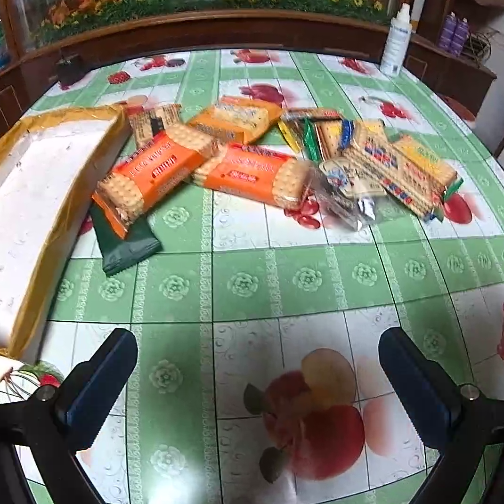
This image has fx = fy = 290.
**If I want a cropped picture showing the orange cracker pack @ <251, 172> without the orange-wrapped rectangular cracker packet @ <136, 182>, should I cut from the left or right side?**
left

**Which would be the incorrect pick if the instruction was 'take the one on the left in this view', the orange cracker pack @ <251, 172> or the orange-wrapped rectangular cracker packet @ <136, 182>?**
the orange cracker pack

**Taking x to grow rightward, would the offset dx = x_object - x_centre for the box @ <8, 236> be positive or negative?**
negative

